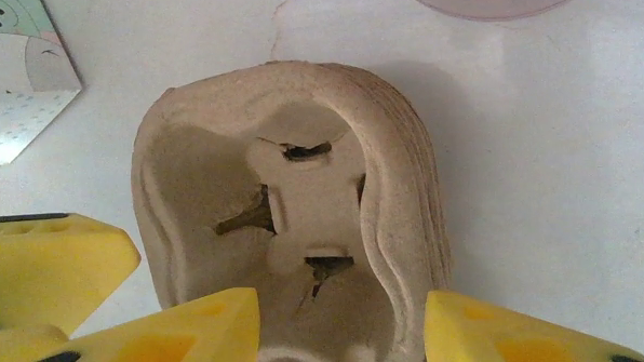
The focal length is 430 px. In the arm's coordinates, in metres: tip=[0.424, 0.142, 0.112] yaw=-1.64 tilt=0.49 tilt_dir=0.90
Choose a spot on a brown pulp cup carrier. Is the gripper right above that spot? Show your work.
Brown pulp cup carrier: at (284, 175)
Where the gripper would land: (382, 258)
Error right in the image ~ -0.055 m
Error up in the image ~ 0.009 m
Image right, in the arm's axes = (cos(yaw), sin(yaw)) = (cos(-1.64), sin(-1.64)) = (-0.069, -0.998)
Image up, in the arm's axes = (-sin(yaw), cos(yaw)) = (0.998, -0.069)
Move = error right * image right + error up * image up = -0.055 * (-0.069, -0.998) + 0.009 * (0.998, -0.069) = (0.013, 0.054) m
Goal = tip + move = (0.424, 0.142) + (0.013, 0.054) = (0.437, 0.196) m
Distance to move = sqrt(0.013**2 + 0.054**2) = 0.056 m
Lined up (within 0.02 m)? 0.056 >= 0.02, so no
